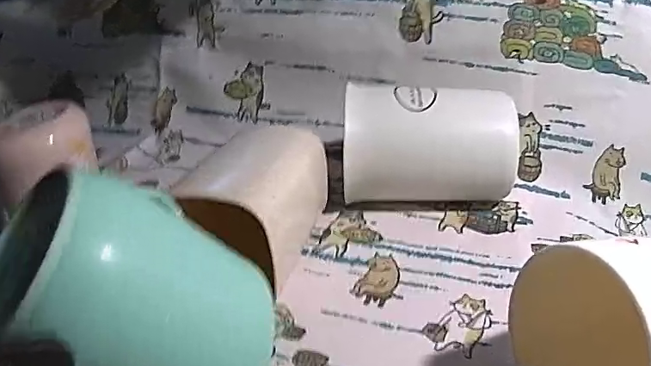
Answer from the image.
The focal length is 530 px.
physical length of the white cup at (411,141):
0.109 m
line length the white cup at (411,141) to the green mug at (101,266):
0.218 m
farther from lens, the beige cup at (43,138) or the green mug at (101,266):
The beige cup
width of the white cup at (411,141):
0.073 m
